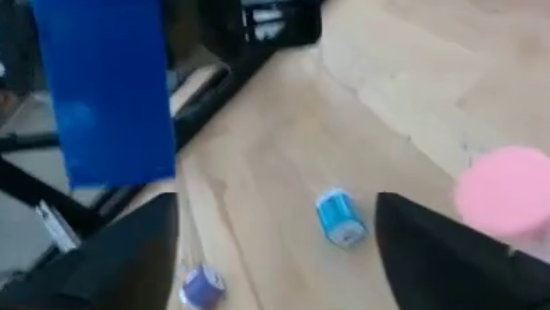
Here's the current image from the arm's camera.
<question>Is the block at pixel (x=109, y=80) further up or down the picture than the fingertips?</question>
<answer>Up</answer>
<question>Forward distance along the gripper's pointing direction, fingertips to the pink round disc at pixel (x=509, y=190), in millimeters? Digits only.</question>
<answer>77</answer>
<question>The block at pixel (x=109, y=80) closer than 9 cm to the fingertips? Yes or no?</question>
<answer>Yes</answer>
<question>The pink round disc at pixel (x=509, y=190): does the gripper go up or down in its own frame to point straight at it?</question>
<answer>down</answer>
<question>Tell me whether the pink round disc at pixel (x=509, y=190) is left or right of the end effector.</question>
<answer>right</answer>
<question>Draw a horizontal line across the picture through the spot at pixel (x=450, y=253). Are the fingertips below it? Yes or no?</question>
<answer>No</answer>
